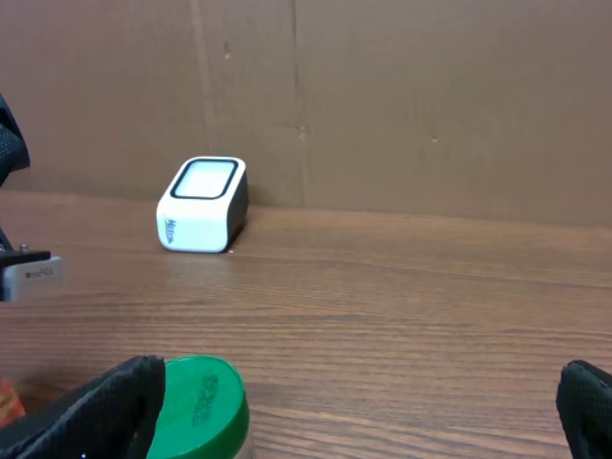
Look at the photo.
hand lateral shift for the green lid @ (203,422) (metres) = left: 0.068
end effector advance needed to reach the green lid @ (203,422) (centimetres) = 5.3
